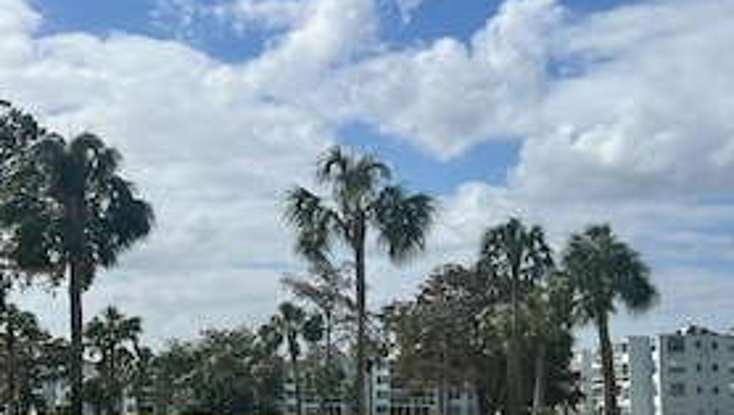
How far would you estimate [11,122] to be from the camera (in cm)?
6052

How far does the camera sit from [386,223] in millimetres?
43578

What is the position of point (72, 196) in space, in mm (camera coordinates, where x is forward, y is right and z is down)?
(49474, -10446, -372)

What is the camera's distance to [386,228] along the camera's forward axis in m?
43.6

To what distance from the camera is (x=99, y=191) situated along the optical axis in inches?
1979

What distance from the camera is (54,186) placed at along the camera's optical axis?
4939 centimetres

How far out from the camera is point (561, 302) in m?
61.6

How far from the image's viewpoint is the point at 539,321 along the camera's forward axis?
70.3m

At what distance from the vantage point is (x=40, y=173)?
49379 mm

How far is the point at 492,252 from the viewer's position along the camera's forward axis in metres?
67.4
